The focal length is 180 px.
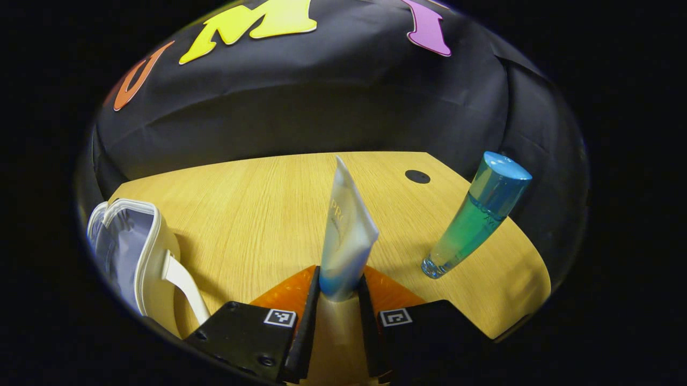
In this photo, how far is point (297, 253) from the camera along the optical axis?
150 mm

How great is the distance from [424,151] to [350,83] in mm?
265

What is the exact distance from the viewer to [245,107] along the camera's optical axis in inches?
9.22

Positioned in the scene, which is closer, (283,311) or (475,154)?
(283,311)

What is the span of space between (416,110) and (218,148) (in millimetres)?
439

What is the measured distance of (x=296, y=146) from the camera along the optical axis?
0.319 m

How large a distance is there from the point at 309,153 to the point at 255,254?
255 millimetres

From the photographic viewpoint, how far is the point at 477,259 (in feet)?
0.467

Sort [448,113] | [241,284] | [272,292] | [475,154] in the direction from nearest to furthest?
[272,292] < [241,284] < [448,113] < [475,154]

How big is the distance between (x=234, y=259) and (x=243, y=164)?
221 millimetres

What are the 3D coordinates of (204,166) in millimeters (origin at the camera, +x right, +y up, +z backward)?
(-305, 71, -279)

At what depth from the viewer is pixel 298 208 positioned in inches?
7.91

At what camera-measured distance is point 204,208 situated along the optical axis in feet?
0.600

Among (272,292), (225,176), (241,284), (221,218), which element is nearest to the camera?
(272,292)

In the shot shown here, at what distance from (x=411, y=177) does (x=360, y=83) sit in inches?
8.77

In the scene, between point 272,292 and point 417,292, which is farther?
point 417,292

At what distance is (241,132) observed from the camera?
0.265 metres

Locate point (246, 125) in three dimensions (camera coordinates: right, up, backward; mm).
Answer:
(-183, 149, -259)

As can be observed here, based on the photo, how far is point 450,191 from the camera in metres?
0.252

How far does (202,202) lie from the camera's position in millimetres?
191

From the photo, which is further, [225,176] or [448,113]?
[448,113]

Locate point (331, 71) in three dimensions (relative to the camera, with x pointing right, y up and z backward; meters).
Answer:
(-0.021, 0.251, -0.228)

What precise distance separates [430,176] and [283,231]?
270 millimetres
